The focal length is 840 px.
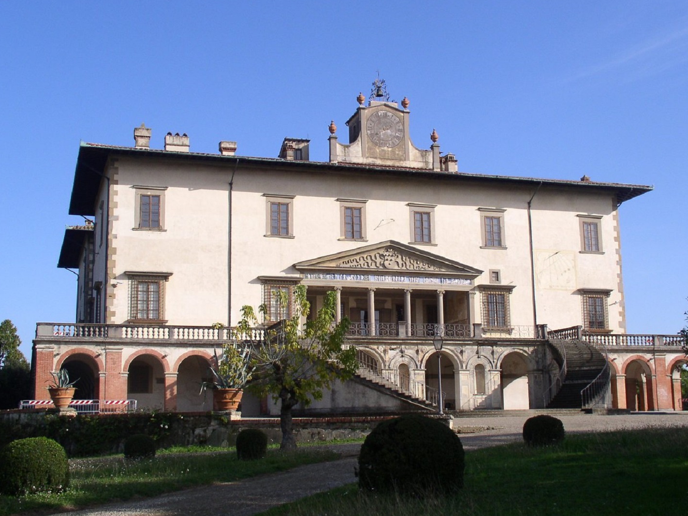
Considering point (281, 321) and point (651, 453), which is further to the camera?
point (281, 321)

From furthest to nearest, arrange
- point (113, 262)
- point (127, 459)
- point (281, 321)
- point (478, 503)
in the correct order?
1. point (113, 262)
2. point (281, 321)
3. point (127, 459)
4. point (478, 503)

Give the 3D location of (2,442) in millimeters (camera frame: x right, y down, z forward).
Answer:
(-10583, 5704, 26019)

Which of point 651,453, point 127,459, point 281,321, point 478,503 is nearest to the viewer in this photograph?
point 478,503

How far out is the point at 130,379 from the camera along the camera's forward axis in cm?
3635

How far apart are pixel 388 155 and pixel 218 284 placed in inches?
429

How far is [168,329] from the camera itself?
3536 centimetres

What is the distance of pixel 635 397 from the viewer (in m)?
43.3

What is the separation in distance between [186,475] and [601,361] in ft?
78.6

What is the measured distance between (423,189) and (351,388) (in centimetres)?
1396

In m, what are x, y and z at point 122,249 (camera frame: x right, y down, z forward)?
(-9.66, -0.36, 36.71)

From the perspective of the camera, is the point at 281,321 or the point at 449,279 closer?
the point at 281,321

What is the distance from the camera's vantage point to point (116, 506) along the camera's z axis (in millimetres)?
13870

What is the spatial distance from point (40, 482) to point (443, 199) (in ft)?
96.5

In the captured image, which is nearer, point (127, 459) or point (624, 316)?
point (127, 459)

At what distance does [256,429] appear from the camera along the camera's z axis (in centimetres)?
2208

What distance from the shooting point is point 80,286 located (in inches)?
2079

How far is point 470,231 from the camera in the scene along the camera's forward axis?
41.5 metres

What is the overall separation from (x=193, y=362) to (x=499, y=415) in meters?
13.4

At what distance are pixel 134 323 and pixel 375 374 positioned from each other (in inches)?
425

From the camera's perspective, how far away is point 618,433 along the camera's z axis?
18.5m

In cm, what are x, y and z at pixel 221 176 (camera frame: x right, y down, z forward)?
(-563, -374, 3855)

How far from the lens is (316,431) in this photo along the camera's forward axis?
2391 cm
